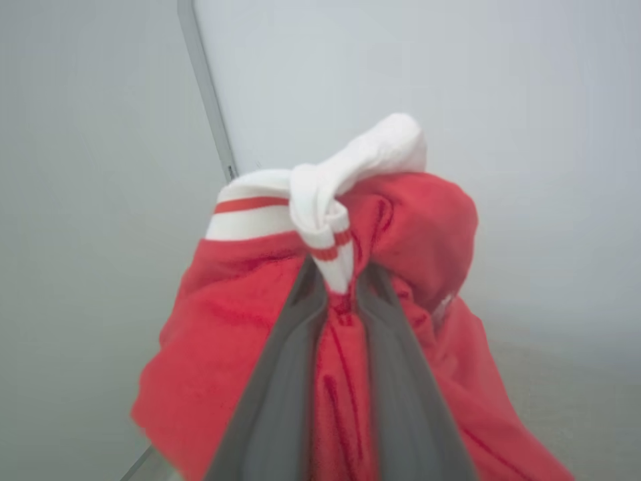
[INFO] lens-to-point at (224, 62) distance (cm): 59
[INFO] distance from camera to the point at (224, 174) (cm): 67
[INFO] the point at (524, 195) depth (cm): 42
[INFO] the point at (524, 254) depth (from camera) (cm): 46
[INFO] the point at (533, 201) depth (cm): 42
